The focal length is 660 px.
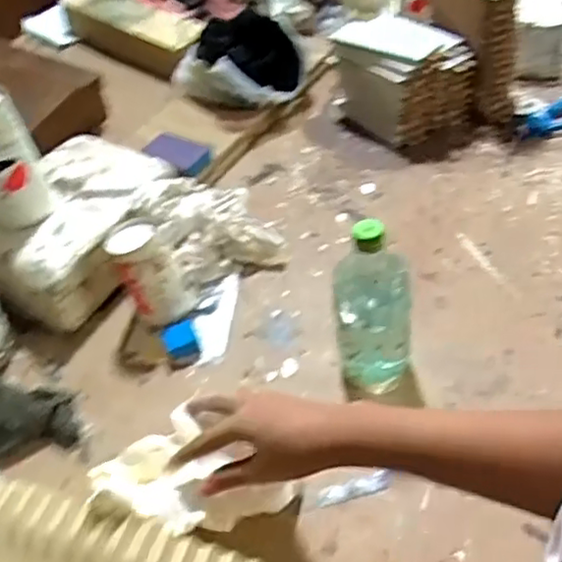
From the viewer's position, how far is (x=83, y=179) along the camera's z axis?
37.83 inches

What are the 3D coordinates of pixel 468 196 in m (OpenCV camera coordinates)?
(0.283, -0.127, 0.986)

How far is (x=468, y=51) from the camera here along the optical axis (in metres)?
1.03

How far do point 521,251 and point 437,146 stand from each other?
0.31m

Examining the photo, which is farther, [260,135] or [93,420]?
[260,135]

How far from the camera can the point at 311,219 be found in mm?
994

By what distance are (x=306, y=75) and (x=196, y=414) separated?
81.9 cm

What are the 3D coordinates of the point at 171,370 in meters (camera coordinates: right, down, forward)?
(-0.133, 0.108, 0.811)

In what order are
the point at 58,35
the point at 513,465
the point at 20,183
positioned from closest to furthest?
the point at 513,465, the point at 20,183, the point at 58,35

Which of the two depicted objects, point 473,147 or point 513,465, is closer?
point 513,465

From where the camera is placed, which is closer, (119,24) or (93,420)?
(93,420)

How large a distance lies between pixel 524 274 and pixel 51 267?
0.60 m

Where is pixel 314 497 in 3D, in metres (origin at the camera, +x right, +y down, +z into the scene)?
(0.034, 0.217, 0.676)

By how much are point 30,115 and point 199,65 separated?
387mm

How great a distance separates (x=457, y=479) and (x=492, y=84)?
773 mm

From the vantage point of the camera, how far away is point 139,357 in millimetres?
814

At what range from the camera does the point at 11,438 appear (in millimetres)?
736

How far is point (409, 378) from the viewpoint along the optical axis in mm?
746

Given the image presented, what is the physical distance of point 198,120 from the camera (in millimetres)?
1212

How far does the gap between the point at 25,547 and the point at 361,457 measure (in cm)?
27.9

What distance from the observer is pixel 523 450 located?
474 millimetres

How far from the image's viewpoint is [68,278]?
32.48 inches

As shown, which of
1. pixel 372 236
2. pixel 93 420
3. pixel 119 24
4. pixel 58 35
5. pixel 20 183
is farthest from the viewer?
pixel 58 35
